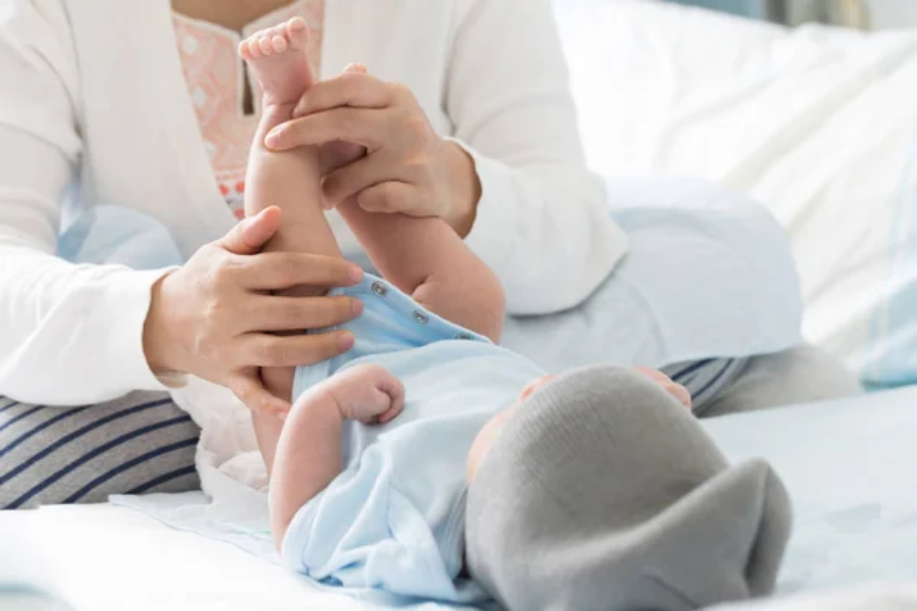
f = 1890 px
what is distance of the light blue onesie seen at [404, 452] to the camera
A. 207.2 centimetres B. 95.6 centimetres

B. 95.6 centimetres

